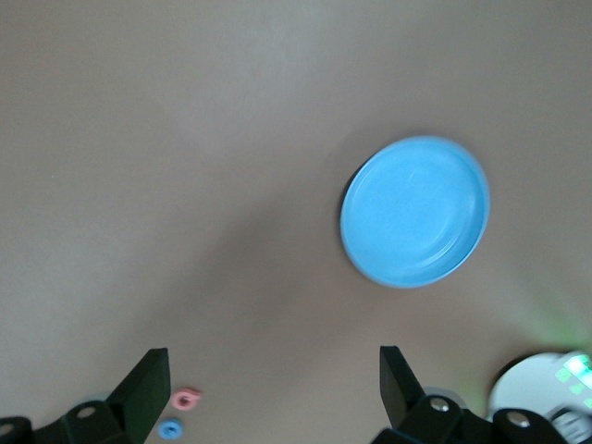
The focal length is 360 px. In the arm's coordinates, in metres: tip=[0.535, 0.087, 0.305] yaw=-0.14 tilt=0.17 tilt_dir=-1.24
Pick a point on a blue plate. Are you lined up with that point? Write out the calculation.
Blue plate: at (416, 207)
Going straight down, the gripper lands at: (268, 206)
Offset right in the picture ≈ 0.199 m
Offset up in the picture ≈ -0.008 m
Picture right, in the arm's axes = (cos(yaw), sin(yaw)) = (cos(-0.14), sin(-0.14)) = (0.990, -0.140)
Picture up, in the arm's axes = (-sin(yaw), cos(yaw)) = (0.140, 0.990)
Move = offset right × picture right + offset up × picture up = 0.199 × (0.990, -0.140) + (-0.008) × (0.140, 0.990) = (0.196, -0.036) m
New position = tip + move = (0.535, 0.087) + (0.196, -0.036) = (0.731, 0.051) m
Length of the move = √(0.196² + (-0.036)²) = 0.199 m
Lined up (within 0.02 m)? 0.199 ≥ 0.02, so no
